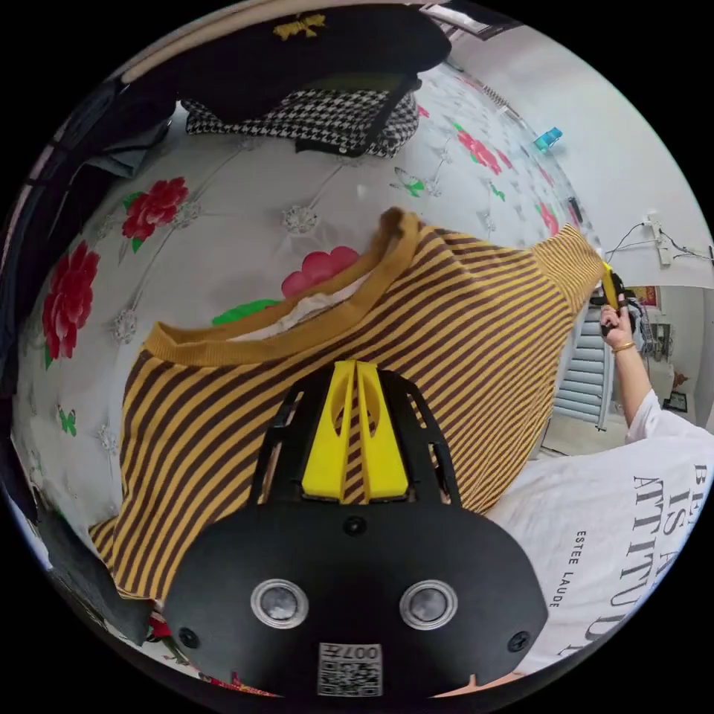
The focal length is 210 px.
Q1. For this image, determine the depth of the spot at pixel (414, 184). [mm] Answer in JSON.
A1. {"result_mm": 204}

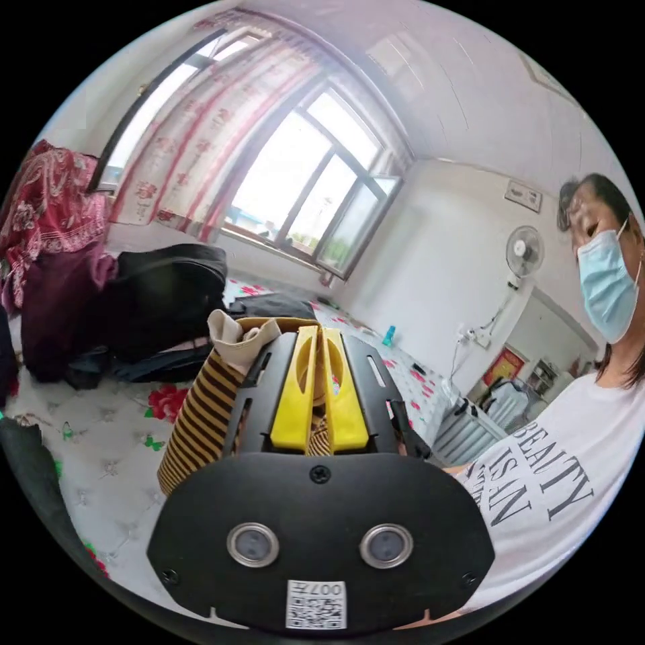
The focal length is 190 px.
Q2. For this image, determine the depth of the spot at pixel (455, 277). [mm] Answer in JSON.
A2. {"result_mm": 1516}

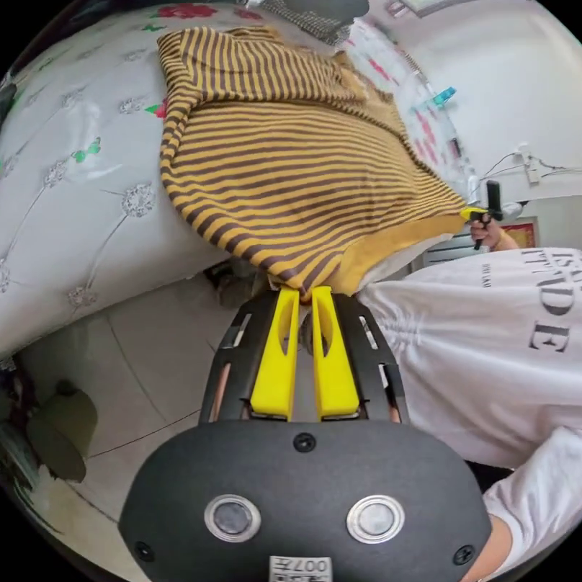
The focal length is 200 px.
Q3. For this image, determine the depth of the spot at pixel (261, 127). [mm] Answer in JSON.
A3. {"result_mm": 211}

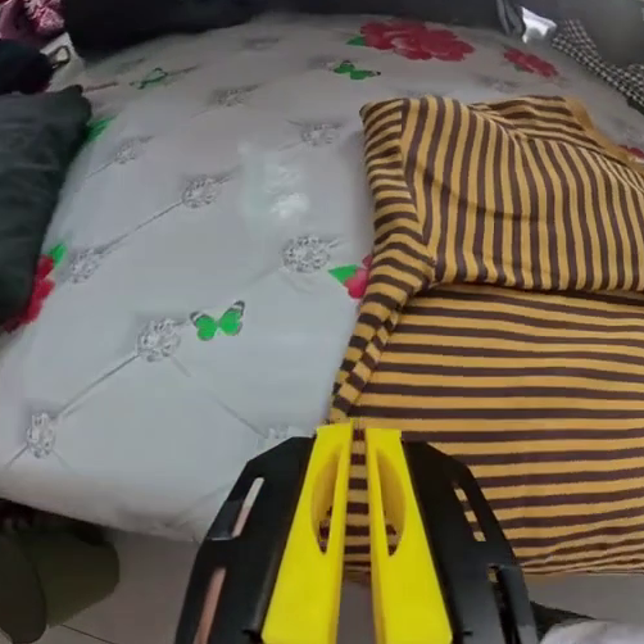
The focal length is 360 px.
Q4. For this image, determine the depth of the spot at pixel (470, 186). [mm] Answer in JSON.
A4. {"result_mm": 279}

